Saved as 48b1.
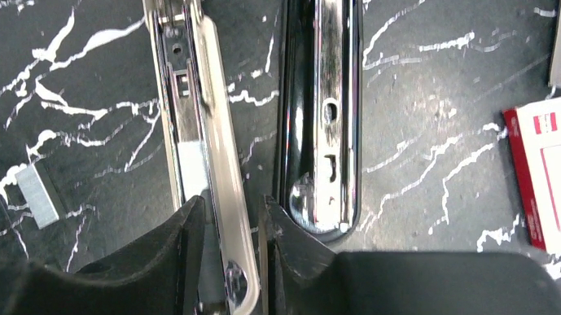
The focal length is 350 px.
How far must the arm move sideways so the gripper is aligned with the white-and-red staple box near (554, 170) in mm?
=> Right by 147 mm
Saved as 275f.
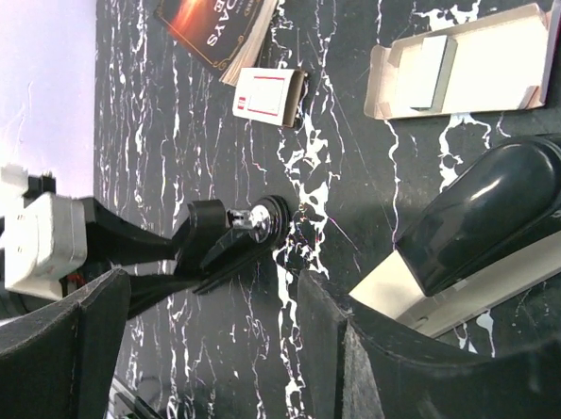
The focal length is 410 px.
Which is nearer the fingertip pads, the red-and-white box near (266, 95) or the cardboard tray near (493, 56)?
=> The cardboard tray
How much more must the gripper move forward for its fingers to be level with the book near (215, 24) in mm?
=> Approximately 292 mm
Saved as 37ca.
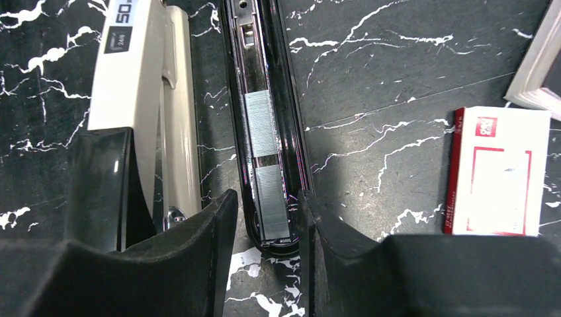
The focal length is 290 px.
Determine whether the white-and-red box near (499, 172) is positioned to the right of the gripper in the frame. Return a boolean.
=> True
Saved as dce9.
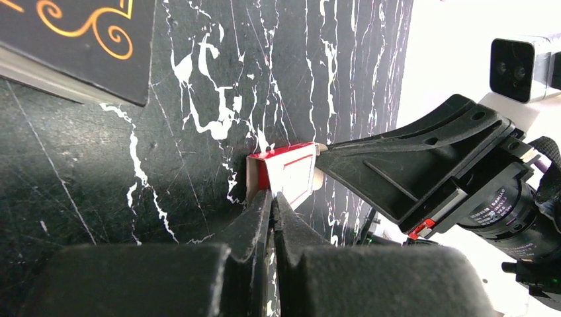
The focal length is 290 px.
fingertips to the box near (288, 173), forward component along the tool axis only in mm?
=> Approximately 15 mm
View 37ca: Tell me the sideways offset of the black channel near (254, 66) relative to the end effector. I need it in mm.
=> Left by 4 mm
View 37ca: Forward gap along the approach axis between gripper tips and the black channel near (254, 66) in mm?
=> Approximately 44 mm
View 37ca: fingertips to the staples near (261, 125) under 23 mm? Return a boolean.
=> False
